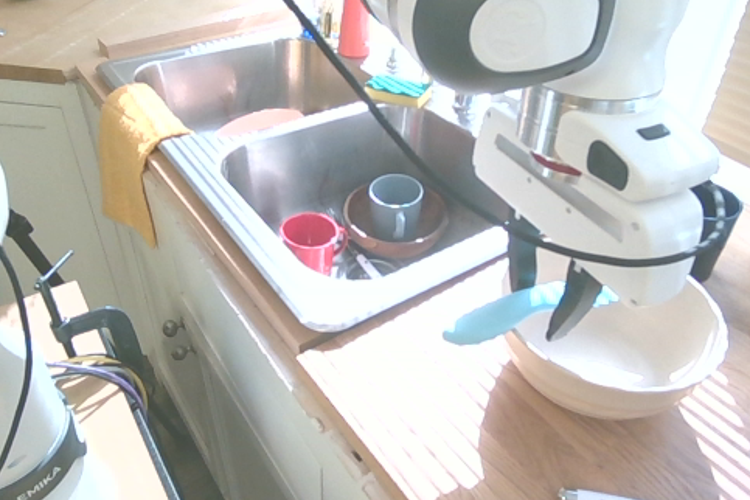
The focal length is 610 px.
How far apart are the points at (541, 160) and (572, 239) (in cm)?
6.0
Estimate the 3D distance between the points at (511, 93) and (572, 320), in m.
0.182
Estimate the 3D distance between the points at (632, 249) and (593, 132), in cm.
7.4
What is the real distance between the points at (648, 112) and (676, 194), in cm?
5.3
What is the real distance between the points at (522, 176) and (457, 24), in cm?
18.9
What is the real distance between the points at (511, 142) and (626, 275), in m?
0.140
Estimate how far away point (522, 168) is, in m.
0.467
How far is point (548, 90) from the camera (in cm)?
38.0
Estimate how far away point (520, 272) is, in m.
0.525
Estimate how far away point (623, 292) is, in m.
0.393
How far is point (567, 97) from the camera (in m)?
0.373
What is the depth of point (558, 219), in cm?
43.9
